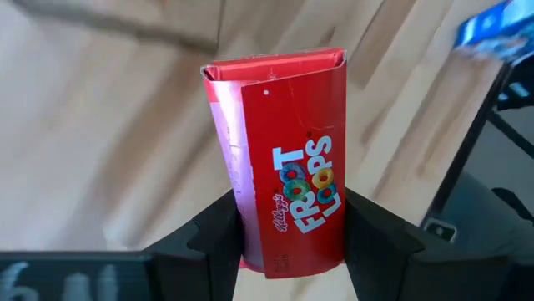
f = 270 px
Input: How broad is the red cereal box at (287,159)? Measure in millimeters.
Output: Around 33 mm across.
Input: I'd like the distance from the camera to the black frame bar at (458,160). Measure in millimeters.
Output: Approximately 405 mm.
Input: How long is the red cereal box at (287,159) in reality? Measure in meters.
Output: Roughly 0.066 m at its longest.
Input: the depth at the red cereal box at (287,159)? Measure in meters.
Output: Looks like 0.072 m.
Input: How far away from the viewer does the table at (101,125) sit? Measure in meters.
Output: Somewhere near 0.293 m.
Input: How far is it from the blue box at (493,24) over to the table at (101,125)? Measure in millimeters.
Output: It's about 508 mm.
